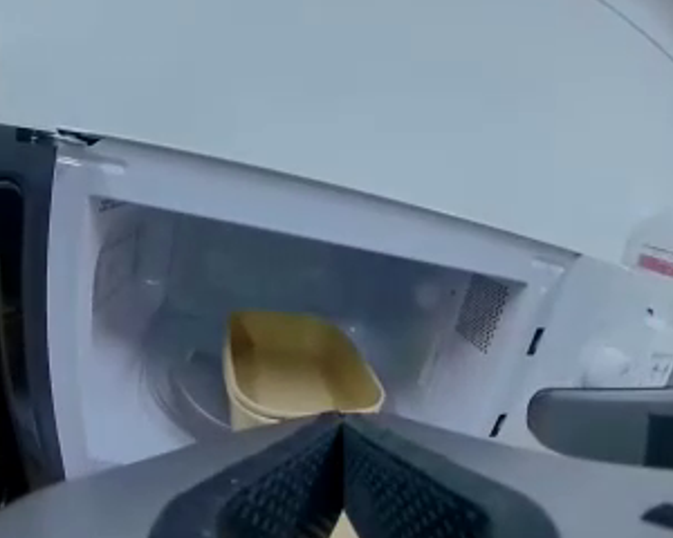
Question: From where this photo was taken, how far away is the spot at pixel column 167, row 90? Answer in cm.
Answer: Somewhere near 14.5cm.

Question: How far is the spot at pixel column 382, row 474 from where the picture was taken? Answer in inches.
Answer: Somewhere near 3.4in.

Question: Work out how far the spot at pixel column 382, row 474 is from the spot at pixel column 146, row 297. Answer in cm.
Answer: The distance is about 38.5cm.

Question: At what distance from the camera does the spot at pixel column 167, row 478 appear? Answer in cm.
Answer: Somewhere near 6.6cm.

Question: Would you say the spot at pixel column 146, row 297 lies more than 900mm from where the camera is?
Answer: nope

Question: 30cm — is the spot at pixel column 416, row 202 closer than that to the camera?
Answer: yep

